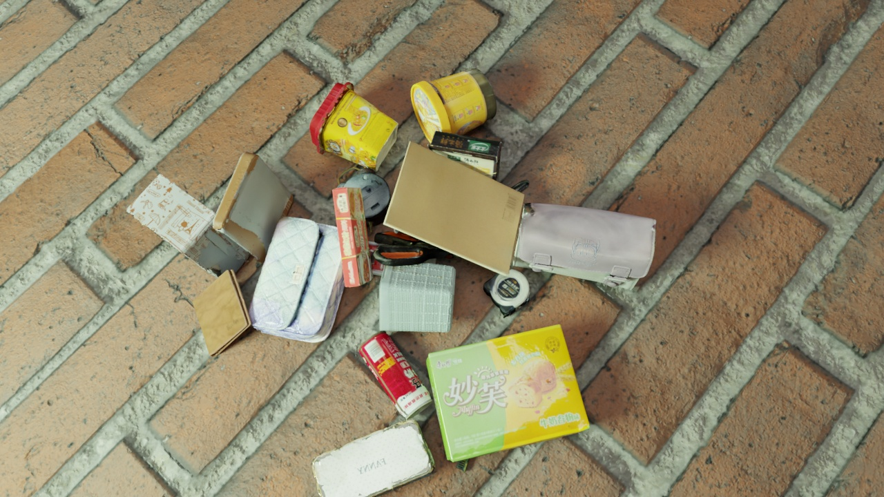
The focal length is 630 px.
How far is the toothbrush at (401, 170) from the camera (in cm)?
108.2
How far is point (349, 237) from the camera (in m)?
0.987
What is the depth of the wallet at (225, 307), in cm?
100.9
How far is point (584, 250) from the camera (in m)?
0.928
